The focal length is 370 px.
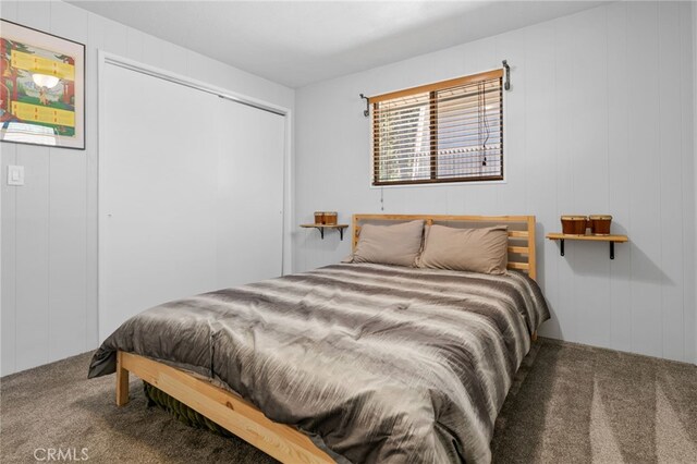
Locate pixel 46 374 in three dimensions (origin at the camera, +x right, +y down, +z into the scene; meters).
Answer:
(-1.91, 0.90, 2.31)

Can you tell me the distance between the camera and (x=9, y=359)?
90.7 inches

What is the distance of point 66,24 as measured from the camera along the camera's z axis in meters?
2.55

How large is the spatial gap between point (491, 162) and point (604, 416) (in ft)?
6.50

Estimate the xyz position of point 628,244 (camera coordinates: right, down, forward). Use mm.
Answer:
(1951, 87, 2541)

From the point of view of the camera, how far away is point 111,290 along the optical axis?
2820 millimetres

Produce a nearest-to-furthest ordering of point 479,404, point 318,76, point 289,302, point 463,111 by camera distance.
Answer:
point 479,404
point 289,302
point 463,111
point 318,76

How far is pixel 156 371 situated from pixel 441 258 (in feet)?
6.60

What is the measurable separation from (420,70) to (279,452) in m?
3.27

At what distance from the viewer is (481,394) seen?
1.26 metres

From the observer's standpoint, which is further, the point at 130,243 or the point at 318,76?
the point at 318,76

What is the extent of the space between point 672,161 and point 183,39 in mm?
3785

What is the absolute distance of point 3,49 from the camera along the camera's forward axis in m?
2.29

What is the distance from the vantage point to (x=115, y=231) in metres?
2.83

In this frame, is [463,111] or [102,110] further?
[463,111]

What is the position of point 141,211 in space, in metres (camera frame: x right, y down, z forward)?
(-1.70, -0.17, 2.99)

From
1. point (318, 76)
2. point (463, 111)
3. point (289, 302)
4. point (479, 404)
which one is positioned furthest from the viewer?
point (318, 76)

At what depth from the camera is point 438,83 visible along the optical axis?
130 inches

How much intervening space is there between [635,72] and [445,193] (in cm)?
154

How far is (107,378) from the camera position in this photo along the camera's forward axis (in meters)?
2.24

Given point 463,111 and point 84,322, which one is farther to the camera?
point 463,111

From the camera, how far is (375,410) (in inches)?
39.9

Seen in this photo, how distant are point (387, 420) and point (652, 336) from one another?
2486 mm
